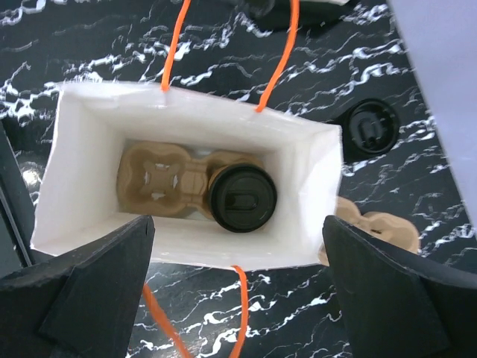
Query: Looking from the camera, should the label 'the moulded cardboard cup carrier is on the left of the takeout coffee' be rejected?
(A) no
(B) yes
Result: (A) no
Query: Suppose a caption reads 'the moulded cardboard cup carrier appears on the right side of the takeout coffee'. Is the caption correct?
(A) no
(B) yes
Result: (A) no
Query: If the camera swivels sideways, in which direction, left or right, does the paper bag @ column 82, row 149 get centred before it is lost?
(A) left
(B) right
Result: (A) left
Query: If you pull the paper bag @ column 82, row 149 toward the centre of the photo, on which side of it are you, right or left?
(A) right
(B) left
Result: (A) right
